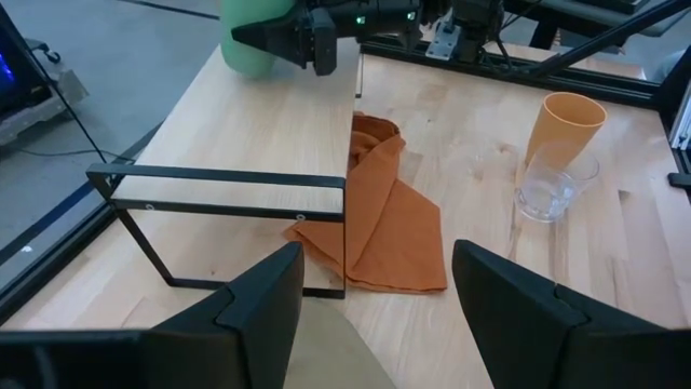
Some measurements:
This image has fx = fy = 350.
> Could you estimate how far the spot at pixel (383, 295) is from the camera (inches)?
15.6 inches
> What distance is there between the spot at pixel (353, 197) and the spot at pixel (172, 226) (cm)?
24.2 centimeters
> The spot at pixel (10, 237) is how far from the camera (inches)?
58.5 inches
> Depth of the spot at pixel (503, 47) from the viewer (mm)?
720 millimeters
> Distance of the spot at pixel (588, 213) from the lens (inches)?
18.9 inches
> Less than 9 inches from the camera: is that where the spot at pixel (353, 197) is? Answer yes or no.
no
